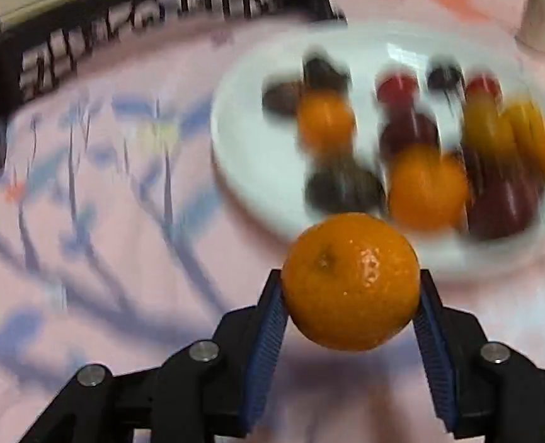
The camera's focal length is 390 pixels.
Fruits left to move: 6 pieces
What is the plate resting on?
A pink patterned tablecloth
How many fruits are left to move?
There are 6 pieces of fruit left to move.
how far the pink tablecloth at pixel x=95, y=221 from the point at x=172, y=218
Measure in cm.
5.7
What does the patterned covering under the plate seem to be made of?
It seems to be made of fabric.
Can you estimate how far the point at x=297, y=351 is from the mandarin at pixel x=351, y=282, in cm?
9.1
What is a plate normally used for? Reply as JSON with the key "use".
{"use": "holding or serving food"}
